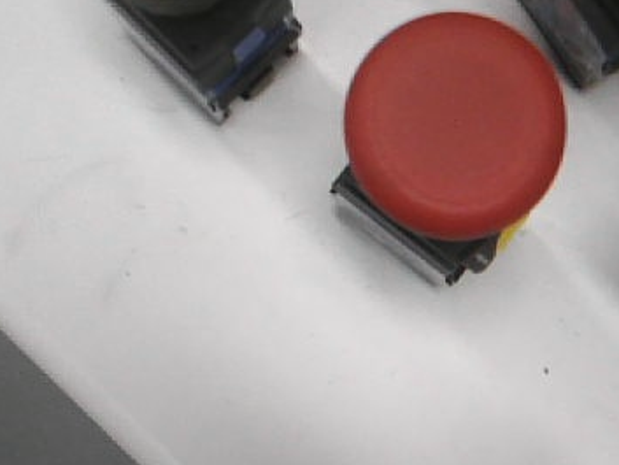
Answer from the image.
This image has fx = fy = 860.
Am I right that the red button is wider than 1.8 cm? Answer yes or no.

Yes.

At what distance from the camera does the red button appear? Reply in plain English.

Seen from the camera, the red button lies at a depth of 15 cm.

